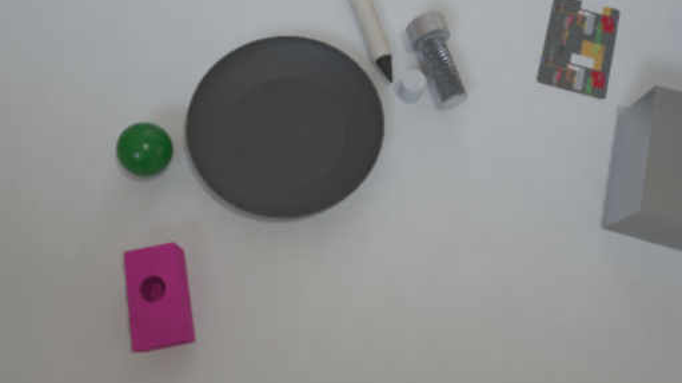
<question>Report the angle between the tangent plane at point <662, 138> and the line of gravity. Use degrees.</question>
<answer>90</answer>
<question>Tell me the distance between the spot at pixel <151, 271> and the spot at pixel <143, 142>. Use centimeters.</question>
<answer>8.8</answer>
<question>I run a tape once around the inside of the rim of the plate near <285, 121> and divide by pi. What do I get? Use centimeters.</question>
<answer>14.3</answer>
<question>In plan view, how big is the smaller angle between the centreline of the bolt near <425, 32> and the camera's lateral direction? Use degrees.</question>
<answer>74</answer>
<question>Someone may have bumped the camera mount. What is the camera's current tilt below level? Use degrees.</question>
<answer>73</answer>
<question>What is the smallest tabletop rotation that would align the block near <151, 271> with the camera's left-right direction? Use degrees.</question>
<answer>78</answer>
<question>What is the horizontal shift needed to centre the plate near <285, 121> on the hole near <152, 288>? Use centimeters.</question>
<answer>14.8</answer>
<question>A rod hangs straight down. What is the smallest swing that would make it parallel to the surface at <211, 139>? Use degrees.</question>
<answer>63</answer>
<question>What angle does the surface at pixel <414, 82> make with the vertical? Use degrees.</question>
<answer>89</answer>
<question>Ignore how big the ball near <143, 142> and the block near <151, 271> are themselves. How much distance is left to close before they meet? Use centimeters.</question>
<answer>5.4</answer>
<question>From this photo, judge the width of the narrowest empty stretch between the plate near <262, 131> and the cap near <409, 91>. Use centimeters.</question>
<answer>2.0</answer>
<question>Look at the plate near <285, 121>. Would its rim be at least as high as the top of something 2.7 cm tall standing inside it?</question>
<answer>No.</answer>
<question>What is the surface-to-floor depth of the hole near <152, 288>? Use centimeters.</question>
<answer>2.5</answer>
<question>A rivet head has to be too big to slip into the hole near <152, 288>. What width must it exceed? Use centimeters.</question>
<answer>1.7</answer>
